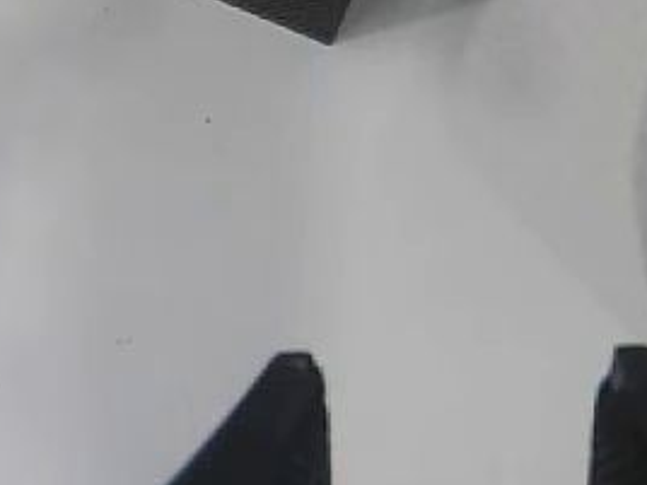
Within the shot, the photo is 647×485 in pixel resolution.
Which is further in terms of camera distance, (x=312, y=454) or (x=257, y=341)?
(x=257, y=341)

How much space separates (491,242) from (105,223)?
120 mm

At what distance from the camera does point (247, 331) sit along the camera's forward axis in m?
0.37

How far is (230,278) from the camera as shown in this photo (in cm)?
37.6

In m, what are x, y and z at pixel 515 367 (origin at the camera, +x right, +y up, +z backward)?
(0.060, -0.040, -0.373)

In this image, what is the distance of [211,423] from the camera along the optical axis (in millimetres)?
370

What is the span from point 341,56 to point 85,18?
82 mm

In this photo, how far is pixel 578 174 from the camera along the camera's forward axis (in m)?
0.38

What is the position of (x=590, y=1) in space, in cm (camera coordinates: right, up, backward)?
(9.0, 8.1, -38.8)

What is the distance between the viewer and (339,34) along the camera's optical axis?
386mm

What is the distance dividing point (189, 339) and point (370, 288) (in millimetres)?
57

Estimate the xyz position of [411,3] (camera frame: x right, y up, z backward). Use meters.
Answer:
(0.029, 0.079, -0.388)

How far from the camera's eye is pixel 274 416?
0.10 m

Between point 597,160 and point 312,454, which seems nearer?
point 312,454

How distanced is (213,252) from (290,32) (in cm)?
7.5

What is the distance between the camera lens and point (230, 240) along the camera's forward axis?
1.238 ft

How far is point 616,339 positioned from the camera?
14.74 inches

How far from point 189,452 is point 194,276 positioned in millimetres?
52

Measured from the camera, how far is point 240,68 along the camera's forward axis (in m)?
0.38

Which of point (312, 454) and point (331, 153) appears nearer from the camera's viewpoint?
point (312, 454)
